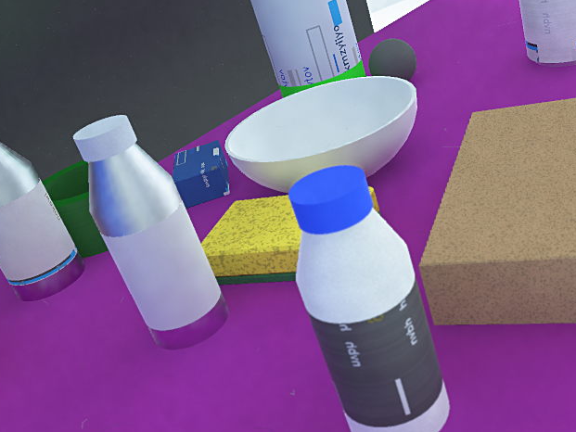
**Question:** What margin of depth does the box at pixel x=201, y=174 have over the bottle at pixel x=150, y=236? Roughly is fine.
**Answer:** 202 mm.

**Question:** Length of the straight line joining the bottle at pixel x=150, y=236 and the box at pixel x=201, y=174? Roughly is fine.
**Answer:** 207 mm.

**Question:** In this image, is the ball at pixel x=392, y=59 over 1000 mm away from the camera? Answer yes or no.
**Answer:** No.

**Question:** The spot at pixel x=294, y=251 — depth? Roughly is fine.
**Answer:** 424 mm.

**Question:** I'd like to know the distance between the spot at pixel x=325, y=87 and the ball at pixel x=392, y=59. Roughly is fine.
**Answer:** 101 mm.

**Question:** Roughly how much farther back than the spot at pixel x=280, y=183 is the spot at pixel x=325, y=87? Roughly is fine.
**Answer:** 106 mm.

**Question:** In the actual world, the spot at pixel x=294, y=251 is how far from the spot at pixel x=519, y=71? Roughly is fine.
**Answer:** 338 mm.

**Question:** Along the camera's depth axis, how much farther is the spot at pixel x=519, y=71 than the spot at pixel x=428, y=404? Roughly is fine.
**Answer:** 347 mm.

